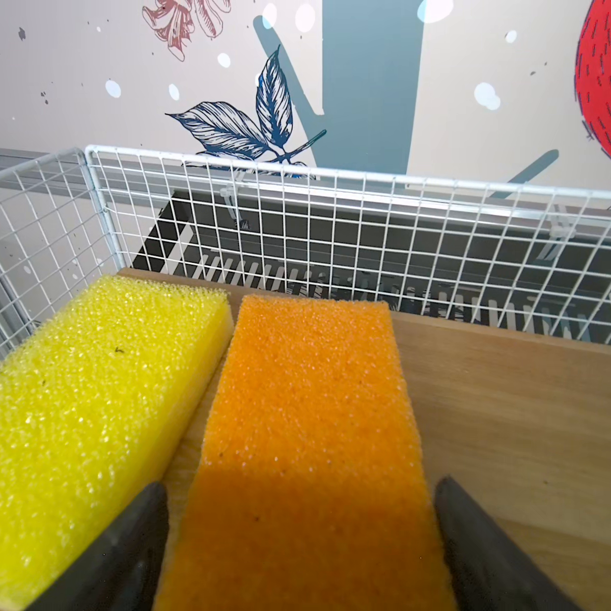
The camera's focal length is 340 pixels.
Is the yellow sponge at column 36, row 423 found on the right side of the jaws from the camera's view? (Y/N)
N

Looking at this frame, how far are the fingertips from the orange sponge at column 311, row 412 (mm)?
27 mm

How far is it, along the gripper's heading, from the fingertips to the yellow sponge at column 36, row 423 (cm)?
2.0 cm

